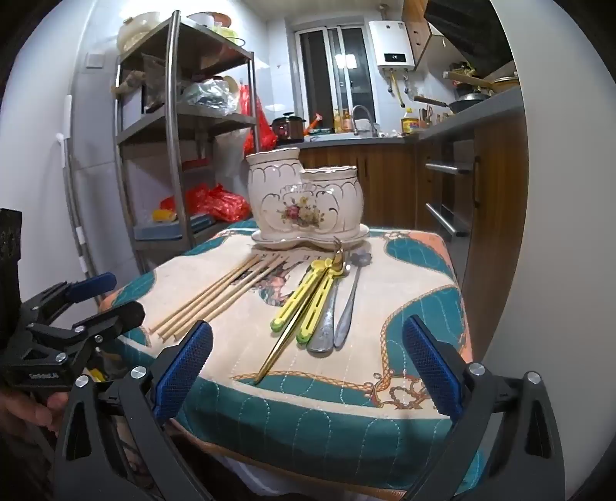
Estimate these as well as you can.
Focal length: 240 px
Please determine how far apart point <164, 235> and point <206, 174> are. (Unit: centimetres) Use a full sentence. Answer: The estimated distance from point <206, 174> to point <164, 235> is 45.2 cm.
how far is it point <372, 81> to point <313, 292>
(Unit: centimetres) Use a full sentence. Answer: The actual distance between point <372, 81> and point <313, 292> is close to 237.6 cm.
Which one is closer up, point <372, 81> or point <313, 292>? Use a full sentence. Answer: In the comparison between point <372, 81> and point <313, 292>, the closer to the camera is point <313, 292>.
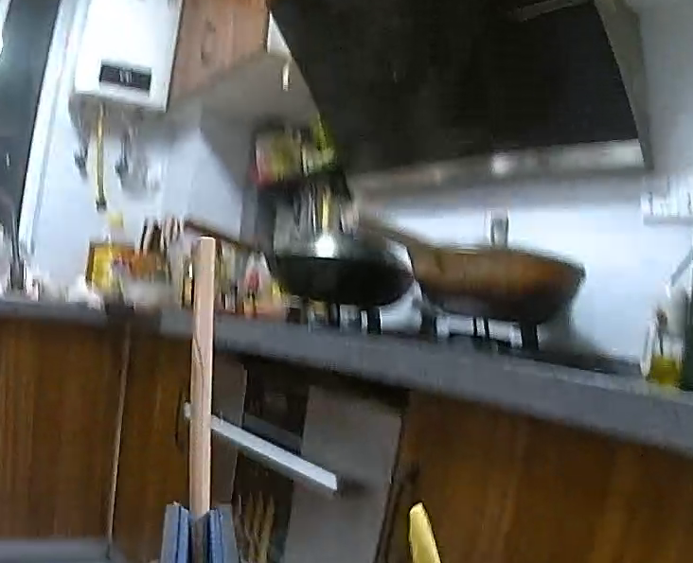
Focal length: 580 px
Please determine how far apart point <117, 84> and point <269, 196> are. (Unit: centimetres) Use a full sentence. Answer: The estimated distance from point <269, 196> to point <117, 84> is 68.1 cm.
how far is it point <264, 107> to point <606, 455>
(Unit: centimetres) Use a full sentence. Answer: The actual distance between point <264, 107> and point <606, 455> is close to 166.4 cm.
Which one is closer up, point <606, 455> or point <117, 84>? Use a full sentence. Answer: In the comparison between point <606, 455> and point <117, 84>, the closer to the camera is point <606, 455>.
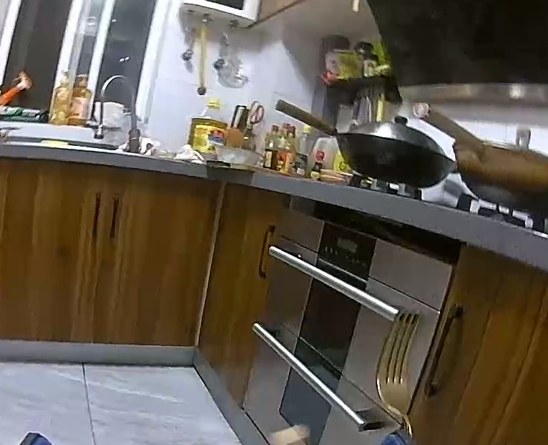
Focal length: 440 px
Please determine how far apart point <192, 302> and point <261, 282> are. (Unit: centimetres) Use a full sentence. Answer: The estimated distance from point <261, 282> to point <192, 302> is 47.9 cm.
how far is it point <18, 61> to point <345, 99>
(Unit: centimetres) Use a full sentence. Answer: The actual distance between point <18, 61> and point <345, 99> is close to 152.6 cm.
Which one is closer up, point <192, 302> or point <345, 99>? Use a full sentence. Answer: In the comparison between point <192, 302> and point <345, 99>, the closer to the camera is point <192, 302>.
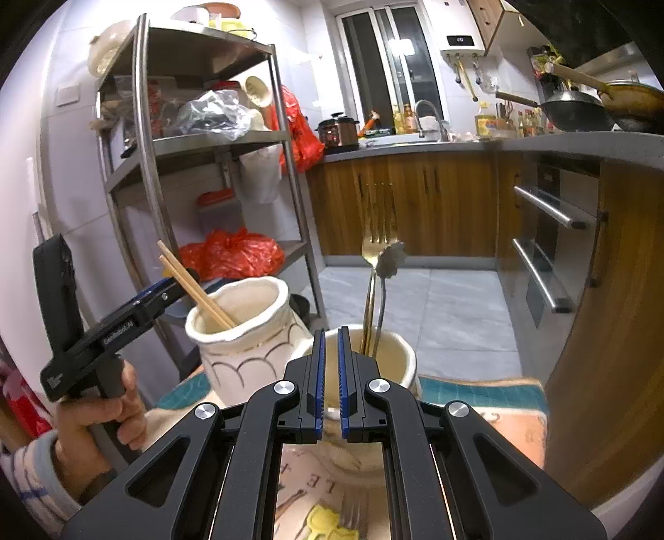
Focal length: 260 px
Please determine how far apart point <374, 467> and point <119, 295> are. (Unit: centimetres) Use a full sentence. Answer: The estimated distance from point <119, 295> to point <374, 467> is 86.9 cm.
how far is it point <144, 314> to point <313, 244>
(Unit: centimetres) Use a full sentence. Answer: The actual distance between point <144, 314> and point <313, 244> is close to 165.2 cm.
Which one is closer up, point <374, 467> or point <467, 111>? Use a full sentence. Answer: In the comparison between point <374, 467> and point <467, 111>, the closer to the camera is point <374, 467>.
